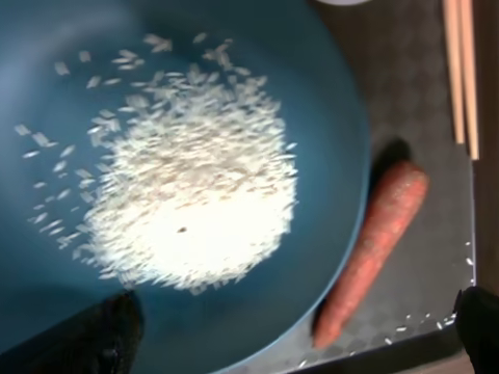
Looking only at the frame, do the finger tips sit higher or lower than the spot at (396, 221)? Lower
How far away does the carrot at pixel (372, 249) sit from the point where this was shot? Roughly 7.4 inches
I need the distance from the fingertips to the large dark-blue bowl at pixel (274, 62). Roughly 4.7 inches
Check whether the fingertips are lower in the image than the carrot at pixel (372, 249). Yes
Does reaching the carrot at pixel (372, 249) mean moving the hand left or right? Right
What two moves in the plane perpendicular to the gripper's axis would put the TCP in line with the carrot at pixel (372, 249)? 1.7 inches right, 1.7 inches down
